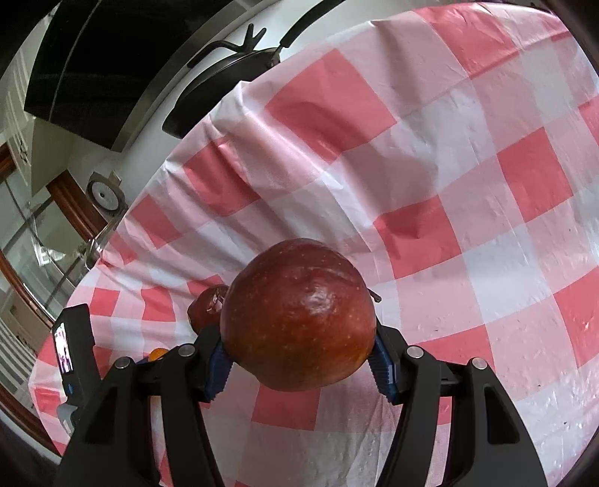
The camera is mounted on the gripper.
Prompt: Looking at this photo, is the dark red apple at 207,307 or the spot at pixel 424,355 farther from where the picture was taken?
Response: The dark red apple at 207,307.

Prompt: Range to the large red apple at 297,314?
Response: 7.1 centimetres.

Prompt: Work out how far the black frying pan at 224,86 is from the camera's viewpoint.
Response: 31.5 centimetres.

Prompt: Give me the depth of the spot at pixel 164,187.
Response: 16.6 centimetres.

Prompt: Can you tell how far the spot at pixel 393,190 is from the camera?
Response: 14.1 centimetres.

